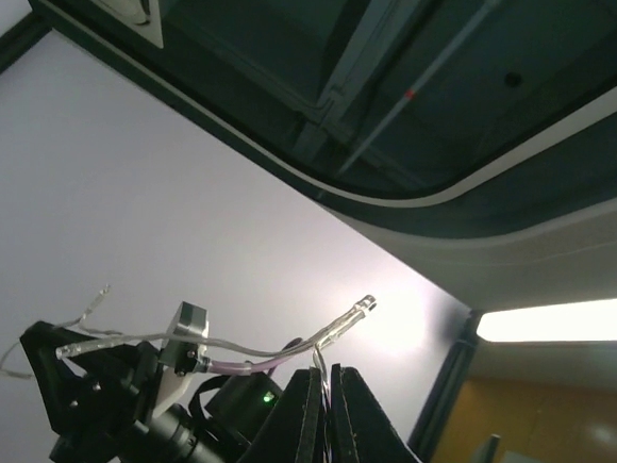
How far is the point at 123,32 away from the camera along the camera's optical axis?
119.72 inches

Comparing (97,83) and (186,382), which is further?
(97,83)

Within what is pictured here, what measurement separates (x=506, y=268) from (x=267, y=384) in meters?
2.553

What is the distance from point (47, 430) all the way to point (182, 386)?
48.5cm

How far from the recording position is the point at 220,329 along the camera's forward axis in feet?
2.459

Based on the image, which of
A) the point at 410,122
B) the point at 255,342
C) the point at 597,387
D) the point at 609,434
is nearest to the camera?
the point at 255,342

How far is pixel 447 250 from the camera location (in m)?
2.849

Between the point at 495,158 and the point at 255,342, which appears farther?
the point at 495,158

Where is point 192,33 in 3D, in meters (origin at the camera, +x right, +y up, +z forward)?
(-0.837, 1.422, 3.037)

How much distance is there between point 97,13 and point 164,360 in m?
3.403

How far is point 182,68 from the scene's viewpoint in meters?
3.154

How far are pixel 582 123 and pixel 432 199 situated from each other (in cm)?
104.6

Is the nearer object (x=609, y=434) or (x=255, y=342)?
(x=255, y=342)

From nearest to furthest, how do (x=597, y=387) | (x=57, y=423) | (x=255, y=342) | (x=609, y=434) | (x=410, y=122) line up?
(x=57, y=423) → (x=255, y=342) → (x=609, y=434) → (x=597, y=387) → (x=410, y=122)

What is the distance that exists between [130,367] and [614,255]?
2279 mm

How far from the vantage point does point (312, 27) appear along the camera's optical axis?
3.022m

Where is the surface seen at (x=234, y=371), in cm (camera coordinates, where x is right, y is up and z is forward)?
(-6.6, -12.5, 37.1)

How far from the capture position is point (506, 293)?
266.2cm

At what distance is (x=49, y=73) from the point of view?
0.793 meters

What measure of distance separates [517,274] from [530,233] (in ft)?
1.175

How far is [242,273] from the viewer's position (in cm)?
78.6

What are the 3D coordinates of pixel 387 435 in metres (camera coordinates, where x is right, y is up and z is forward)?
(0.012, -0.031, 0.061)

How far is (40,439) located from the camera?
644mm
